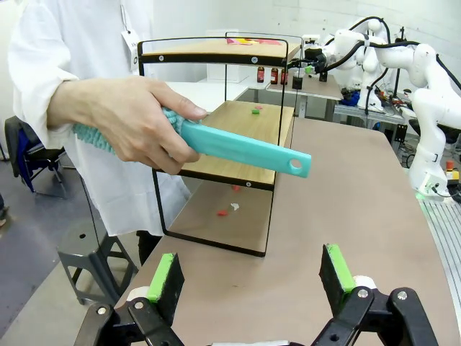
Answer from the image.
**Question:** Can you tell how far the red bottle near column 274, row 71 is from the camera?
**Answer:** Its depth is about 210.5 centimetres.

